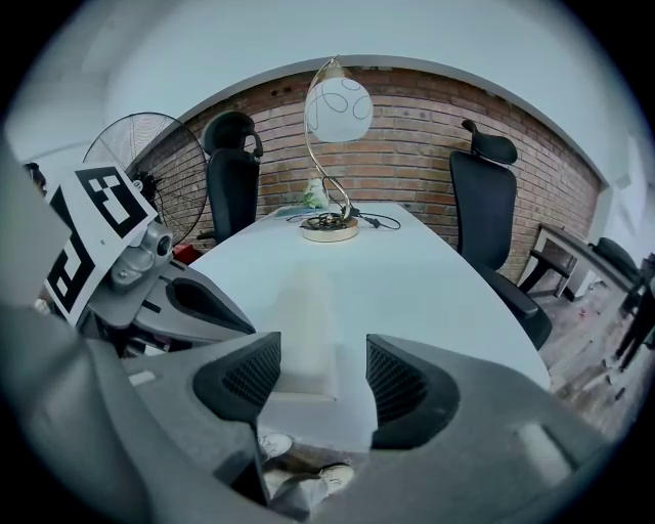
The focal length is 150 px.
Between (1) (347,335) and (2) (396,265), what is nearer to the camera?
(1) (347,335)

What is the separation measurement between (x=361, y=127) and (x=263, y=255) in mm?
314

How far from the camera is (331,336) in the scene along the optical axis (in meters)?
0.149

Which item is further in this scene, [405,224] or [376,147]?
[376,147]

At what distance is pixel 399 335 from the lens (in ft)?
0.459

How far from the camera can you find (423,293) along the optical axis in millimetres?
186

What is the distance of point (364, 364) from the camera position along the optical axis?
0.119m

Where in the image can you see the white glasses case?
(304, 324)

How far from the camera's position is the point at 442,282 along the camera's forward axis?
0.197 m

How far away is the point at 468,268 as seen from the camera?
0.216 meters

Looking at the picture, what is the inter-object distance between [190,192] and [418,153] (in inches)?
58.53

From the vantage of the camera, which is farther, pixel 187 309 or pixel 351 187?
pixel 351 187

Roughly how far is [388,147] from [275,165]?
0.582m

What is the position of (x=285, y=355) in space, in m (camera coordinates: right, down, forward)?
(-0.036, 0.090, 0.130)

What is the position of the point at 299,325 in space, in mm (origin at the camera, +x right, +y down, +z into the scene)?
(-27, 73, 161)

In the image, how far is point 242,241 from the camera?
402mm

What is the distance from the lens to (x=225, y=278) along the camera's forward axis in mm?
247

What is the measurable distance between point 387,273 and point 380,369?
0.177 m
